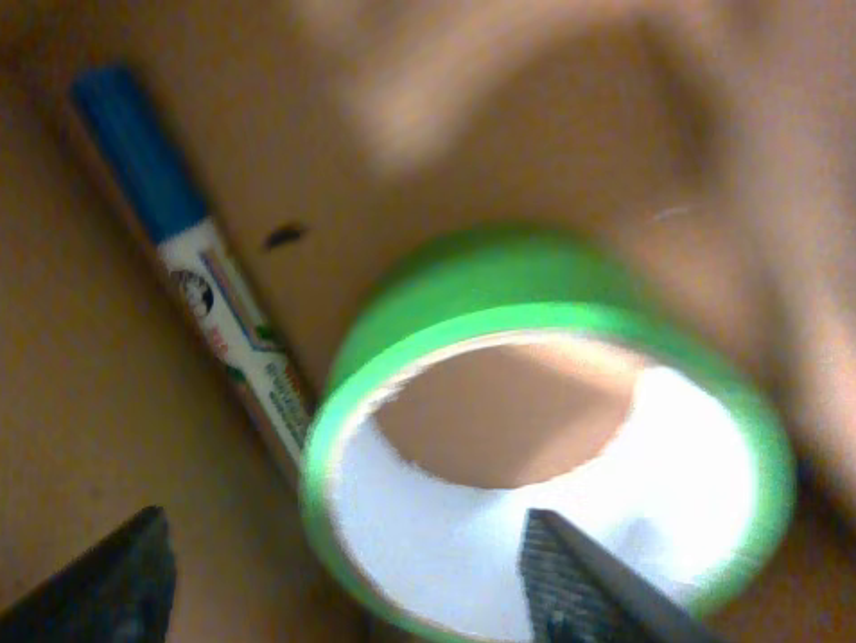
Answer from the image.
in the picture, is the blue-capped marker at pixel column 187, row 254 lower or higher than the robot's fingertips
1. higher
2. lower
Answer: 1. higher
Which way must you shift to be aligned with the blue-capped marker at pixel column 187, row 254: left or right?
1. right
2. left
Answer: 2. left
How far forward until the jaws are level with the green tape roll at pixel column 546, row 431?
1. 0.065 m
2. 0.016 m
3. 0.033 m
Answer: 1. 0.065 m
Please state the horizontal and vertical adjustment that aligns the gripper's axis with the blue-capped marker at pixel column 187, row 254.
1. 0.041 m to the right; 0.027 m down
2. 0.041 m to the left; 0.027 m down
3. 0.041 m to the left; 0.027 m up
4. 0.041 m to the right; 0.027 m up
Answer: 3. 0.041 m to the left; 0.027 m up
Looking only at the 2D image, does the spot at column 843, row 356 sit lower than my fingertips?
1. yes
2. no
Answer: 2. no
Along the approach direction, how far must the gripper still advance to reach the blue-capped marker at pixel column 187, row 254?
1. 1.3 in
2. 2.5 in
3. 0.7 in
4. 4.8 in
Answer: 2. 2.5 in
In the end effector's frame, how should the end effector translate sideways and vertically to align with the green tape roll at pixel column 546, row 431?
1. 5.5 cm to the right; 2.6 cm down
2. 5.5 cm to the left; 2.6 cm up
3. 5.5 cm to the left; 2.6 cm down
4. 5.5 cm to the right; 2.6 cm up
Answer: 1. 5.5 cm to the right; 2.6 cm down
